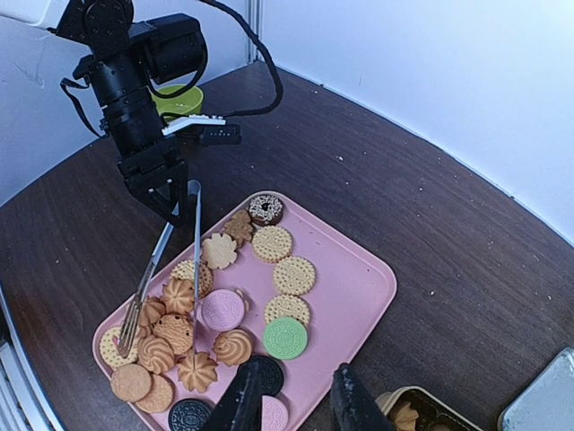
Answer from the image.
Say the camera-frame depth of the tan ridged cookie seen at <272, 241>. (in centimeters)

The z-distance from the camera to the tan ridged cookie seen at <272, 241> is 35.7 cm.

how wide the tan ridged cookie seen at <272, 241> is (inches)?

The tan ridged cookie seen at <272, 241> is roughly 1.9 in across.

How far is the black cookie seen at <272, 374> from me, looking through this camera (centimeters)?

The black cookie seen at <272, 374> lies at roughly 26.2 cm from the camera.

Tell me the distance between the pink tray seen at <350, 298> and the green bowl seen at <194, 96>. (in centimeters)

A straight line from the pink tray seen at <350, 298> to the green bowl seen at <194, 96> would be 42.5 cm long.

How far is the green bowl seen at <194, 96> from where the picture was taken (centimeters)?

The camera is separated from the green bowl seen at <194, 96> by 50.1 cm.

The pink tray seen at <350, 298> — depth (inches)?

The camera is separated from the pink tray seen at <350, 298> by 13.0 in.

